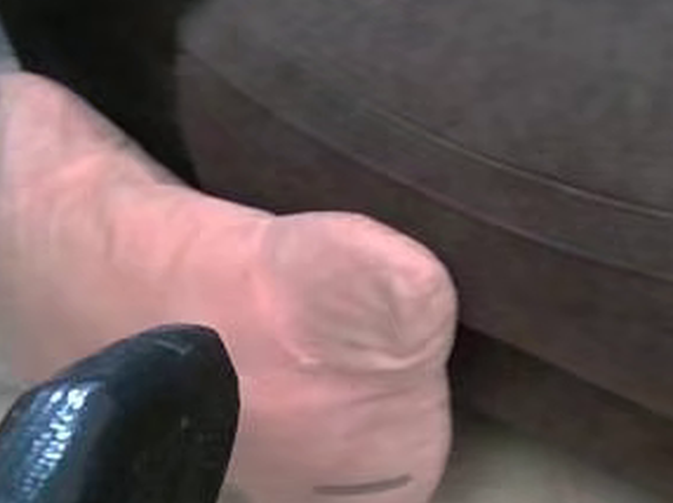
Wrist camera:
please estimate depth for the surface at x=97, y=285
Answer in cm. Number only. 70.2
Along the viewing direction, how far away is the surface at x=132, y=191 in cm? Number only. 71.4
Report the depth value at the surface at x=671, y=165. Answer in cm. Number only. 54.9
Tell me the distance between the surface at x=248, y=306 and the surface at x=671, y=165. Answer in cm. Number only. 28.8
Please tell me whether the surface at x=248, y=306 or the surface at x=657, y=62 is farther from the camera. surface at x=248, y=306
